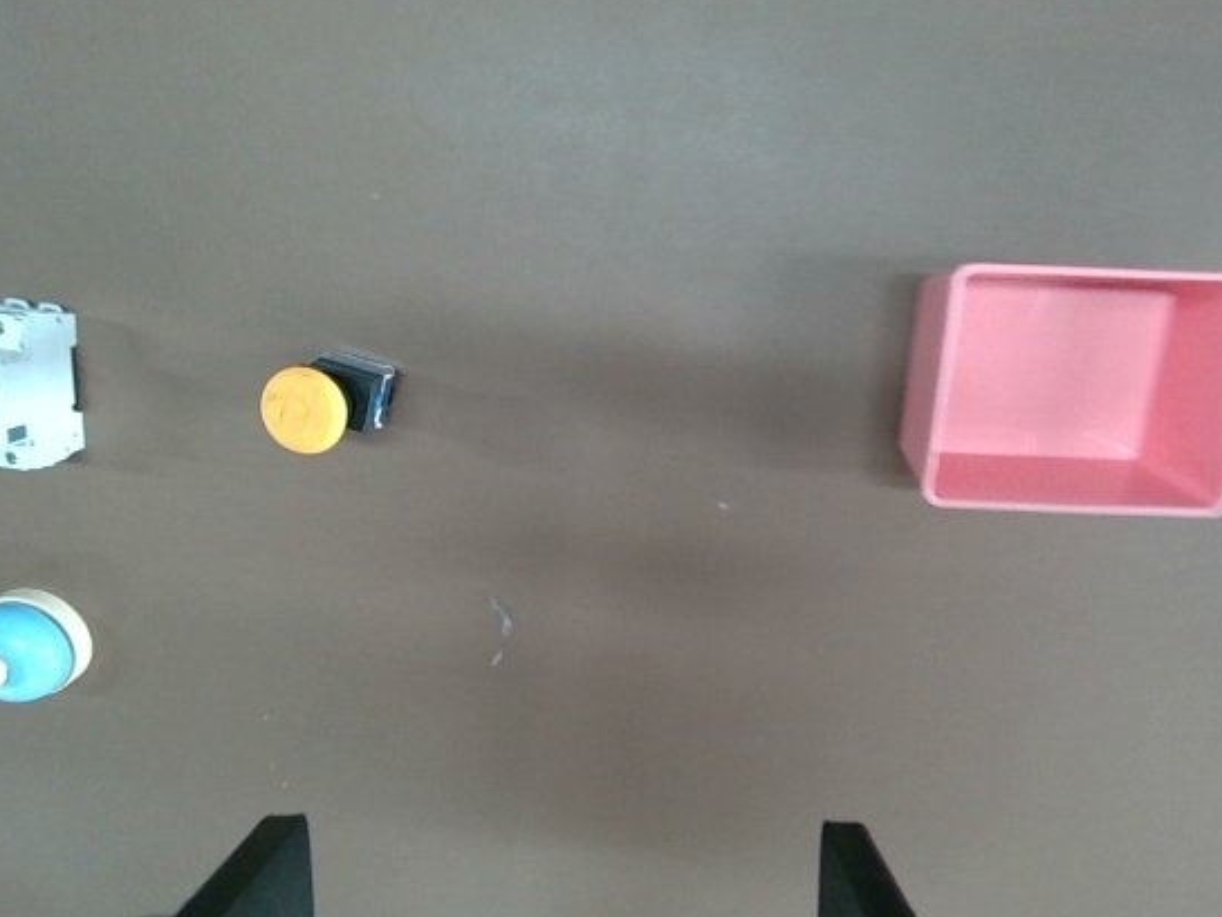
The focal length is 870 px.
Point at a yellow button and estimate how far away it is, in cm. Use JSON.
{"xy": [303, 402], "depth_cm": 38.4}
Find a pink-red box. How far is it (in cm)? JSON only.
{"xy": [1070, 388], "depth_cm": 45.5}
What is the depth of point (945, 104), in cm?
41.2
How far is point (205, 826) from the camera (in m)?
0.55
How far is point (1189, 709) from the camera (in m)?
0.52
